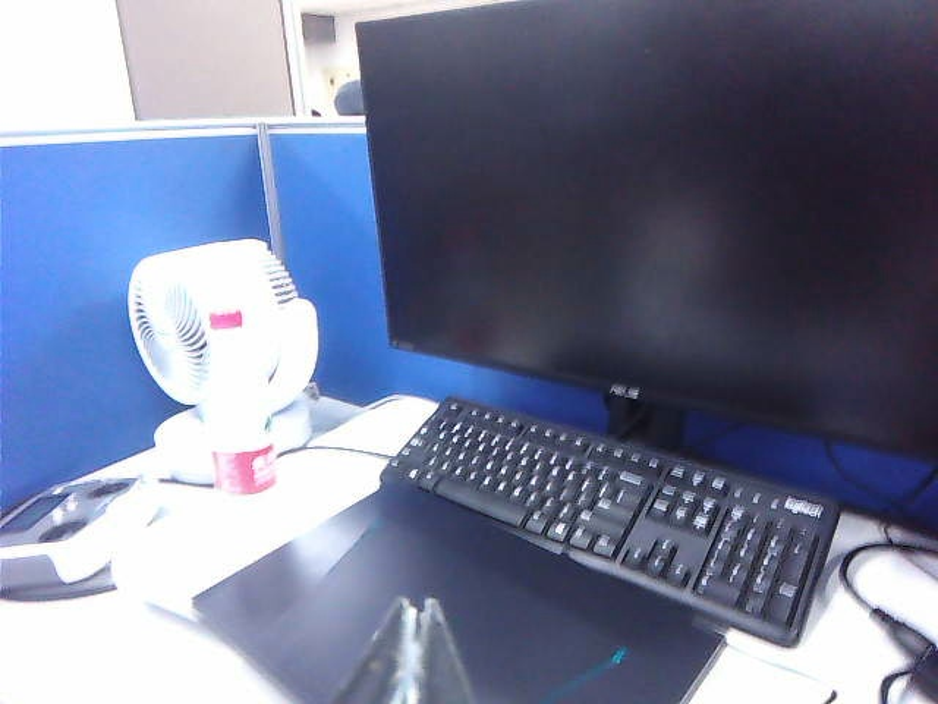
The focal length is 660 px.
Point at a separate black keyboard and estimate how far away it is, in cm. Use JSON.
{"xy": [730, 543], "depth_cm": 58.5}
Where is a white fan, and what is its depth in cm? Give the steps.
Pixel: (181, 286)
Edge pixels: (151, 374), (316, 340)
Span in pixels = √((316 − 151)² + (374 − 340)²) = 168 px
Physical span ≈ 21.4 cm
Distance = focal length × physical span ÷ span in pixels = 660 × 21.4 ÷ 168 = 84.1 cm
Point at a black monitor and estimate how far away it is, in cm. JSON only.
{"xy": [671, 198], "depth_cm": 55.8}
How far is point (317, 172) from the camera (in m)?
0.998
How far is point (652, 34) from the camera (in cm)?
52.3
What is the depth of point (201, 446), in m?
0.862
